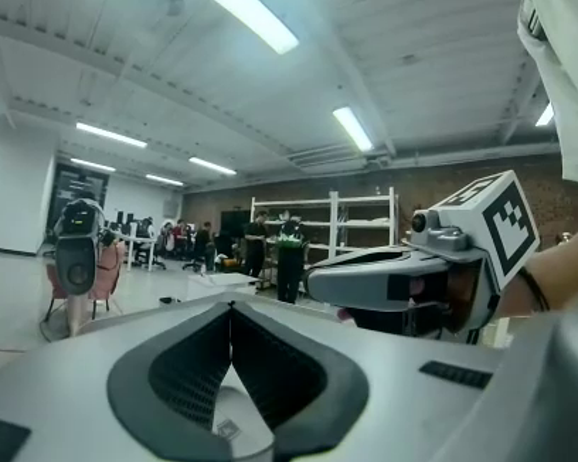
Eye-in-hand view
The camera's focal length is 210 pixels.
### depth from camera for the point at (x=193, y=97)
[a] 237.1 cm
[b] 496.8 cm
a

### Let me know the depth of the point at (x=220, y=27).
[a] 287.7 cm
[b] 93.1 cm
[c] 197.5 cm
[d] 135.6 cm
d

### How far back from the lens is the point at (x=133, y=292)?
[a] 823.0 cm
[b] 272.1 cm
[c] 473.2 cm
b

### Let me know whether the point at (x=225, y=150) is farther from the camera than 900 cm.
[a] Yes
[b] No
b

